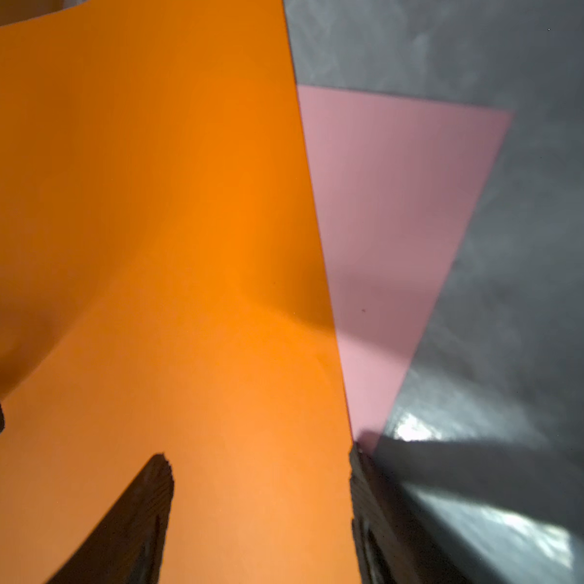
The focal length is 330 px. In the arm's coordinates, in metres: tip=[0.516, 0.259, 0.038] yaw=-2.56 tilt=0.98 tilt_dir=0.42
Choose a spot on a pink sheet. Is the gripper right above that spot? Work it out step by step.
Pink sheet: pixel (401, 156)
Spot straight below the gripper: (317, 439)
Gap right in the picture ≈ 0.017 m
Gap up in the picture ≈ 0.080 m
Picture right, in the arm's axes = (cos(yaw), sin(yaw)) = (cos(-2.56), sin(-2.56)) = (-0.836, -0.549)
Picture up, in the arm's axes = (-sin(yaw), cos(yaw)) = (0.549, -0.836)
Move = gap right × picture right + gap up × picture up = 0.017 × (-0.836, -0.549) + 0.080 × (0.549, -0.836) = (0.030, -0.076) m
Target = tip + move = (0.516, 0.259) + (0.030, -0.076) = (0.546, 0.183) m
Distance to move = √(0.030² + (-0.076)²) = 0.082 m
Lined up (within 0.02 m)? 0.082 ≥ 0.02, so no
